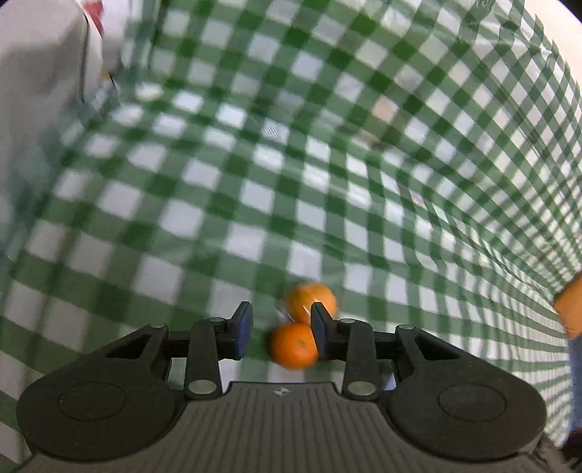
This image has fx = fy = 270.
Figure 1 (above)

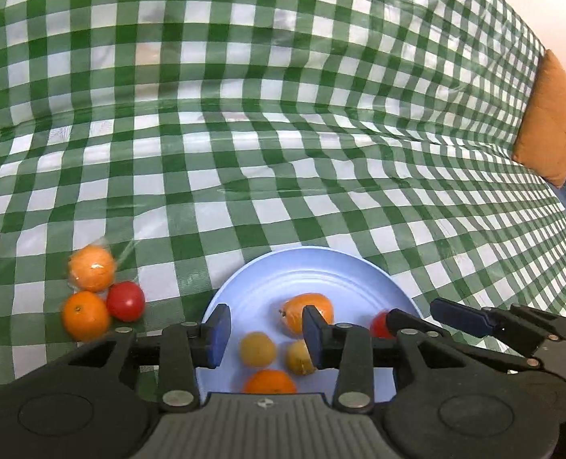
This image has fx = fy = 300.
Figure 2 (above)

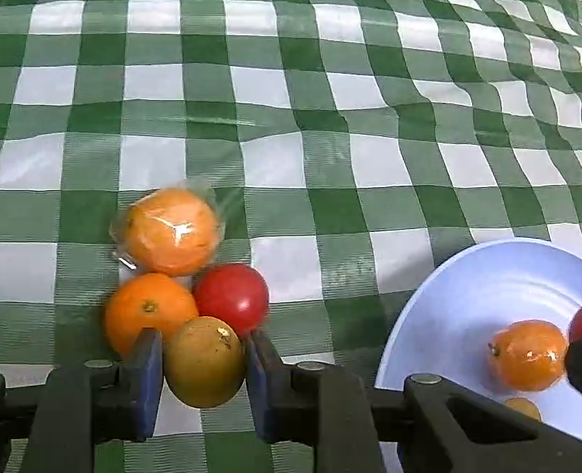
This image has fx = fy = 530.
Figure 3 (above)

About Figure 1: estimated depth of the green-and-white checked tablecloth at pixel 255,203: 265 mm
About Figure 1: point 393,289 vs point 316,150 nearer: point 393,289
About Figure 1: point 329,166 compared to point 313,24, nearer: point 313,24
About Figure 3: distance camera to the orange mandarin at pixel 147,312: 194 mm
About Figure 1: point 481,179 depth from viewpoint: 381 mm
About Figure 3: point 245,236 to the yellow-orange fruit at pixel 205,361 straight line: 119 mm
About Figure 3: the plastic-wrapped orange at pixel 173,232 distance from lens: 208 mm
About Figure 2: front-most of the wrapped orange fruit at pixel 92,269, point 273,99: the wrapped orange fruit at pixel 92,269
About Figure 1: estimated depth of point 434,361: 65 mm
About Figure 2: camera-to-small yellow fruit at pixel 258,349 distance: 199 mm
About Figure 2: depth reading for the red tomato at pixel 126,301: 196 mm
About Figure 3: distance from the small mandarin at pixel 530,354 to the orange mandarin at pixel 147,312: 168 mm
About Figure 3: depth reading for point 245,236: 247 mm
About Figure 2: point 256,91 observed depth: 414 mm
